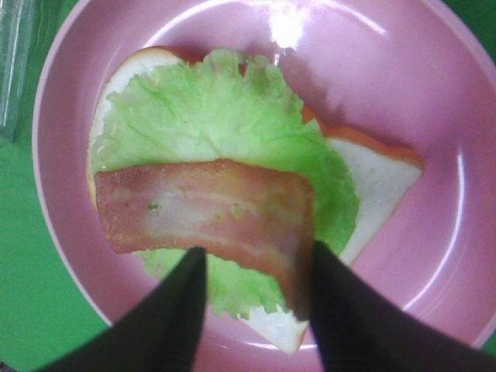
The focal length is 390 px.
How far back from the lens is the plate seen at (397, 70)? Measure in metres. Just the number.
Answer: 0.146
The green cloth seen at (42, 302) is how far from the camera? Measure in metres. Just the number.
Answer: 0.267
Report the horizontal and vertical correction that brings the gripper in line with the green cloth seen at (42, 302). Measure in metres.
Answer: left: 0.138, down: 0.106
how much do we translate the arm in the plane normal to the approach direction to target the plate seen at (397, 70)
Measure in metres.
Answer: right: 0.057, up: 0.056
